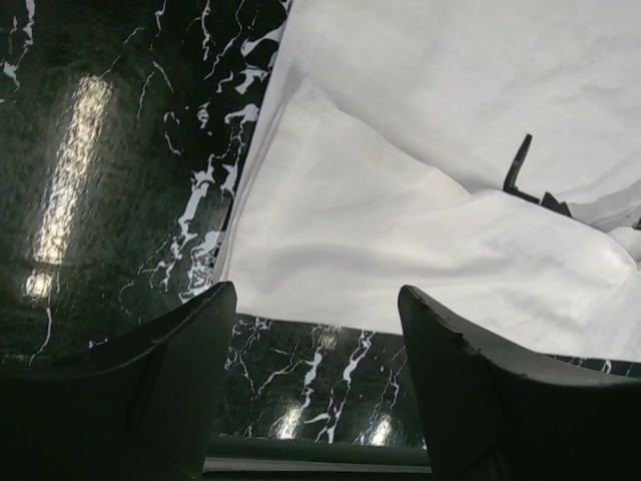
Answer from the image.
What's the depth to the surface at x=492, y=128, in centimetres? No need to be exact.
About 28 cm

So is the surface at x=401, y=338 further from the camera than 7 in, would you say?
Yep

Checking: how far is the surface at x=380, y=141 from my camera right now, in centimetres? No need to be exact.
About 24 cm

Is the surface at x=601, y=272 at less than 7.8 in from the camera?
Nope

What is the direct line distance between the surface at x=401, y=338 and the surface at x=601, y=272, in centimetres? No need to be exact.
About 21 cm

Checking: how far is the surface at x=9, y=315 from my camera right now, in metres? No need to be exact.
About 0.22 m

